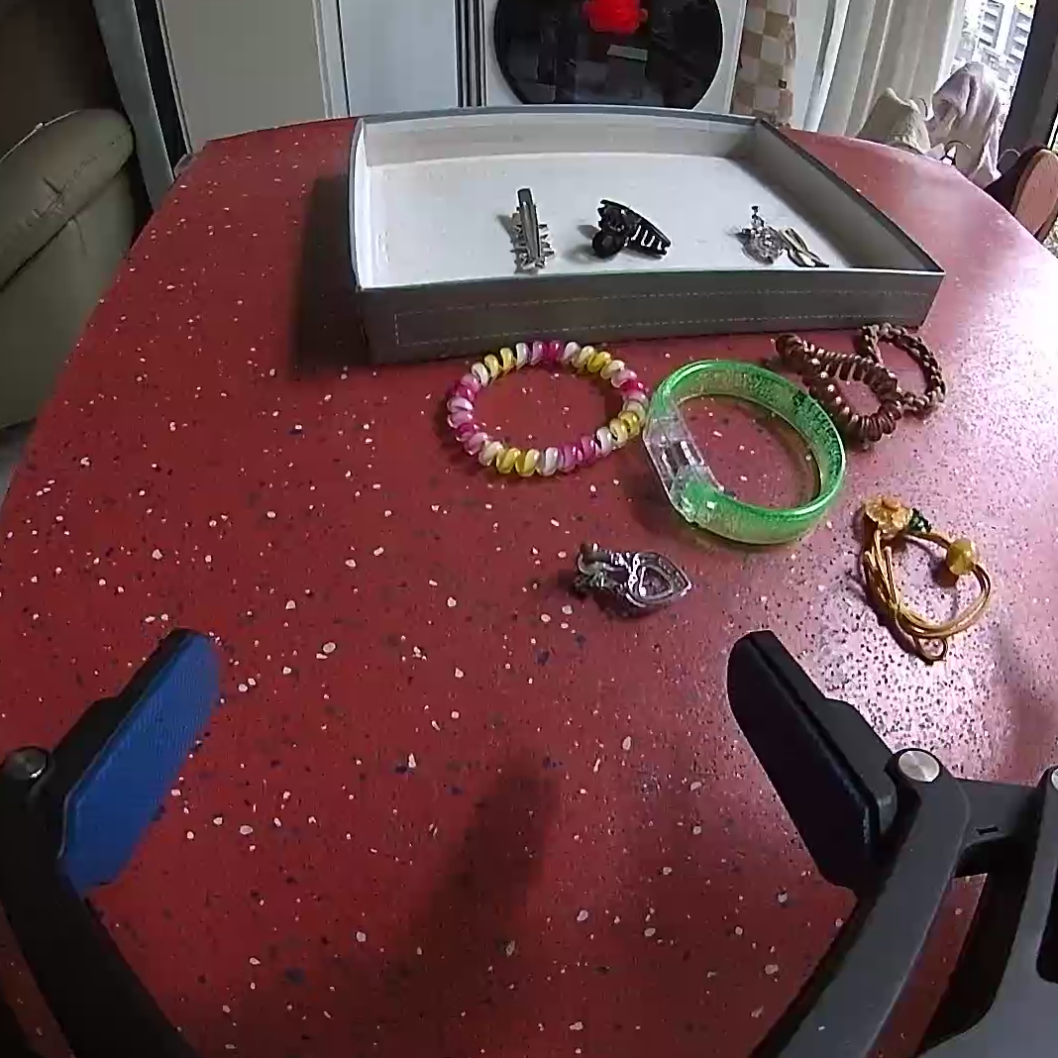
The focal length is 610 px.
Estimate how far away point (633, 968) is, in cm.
10.5
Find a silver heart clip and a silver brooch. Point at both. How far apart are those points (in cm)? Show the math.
Silver heart clip: at (633, 579), depth ~ 17.0 cm
Silver brooch: at (767, 244), depth ~ 28.8 cm
Gap in the image plane ~ 18.8 cm
Depth gap = 28.8 - 17.0 = 11.8 cm
Total distance = sqrt(gap in the image plane**2 + depth gap**2) = sqrt(18.8**2 + 11.8**2) = 22.2 cm
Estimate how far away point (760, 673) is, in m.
0.094
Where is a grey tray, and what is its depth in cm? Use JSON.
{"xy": [644, 321], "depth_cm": 23.6}
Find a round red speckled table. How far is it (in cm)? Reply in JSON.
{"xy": [317, 525], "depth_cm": 19.1}
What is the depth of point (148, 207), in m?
1.015
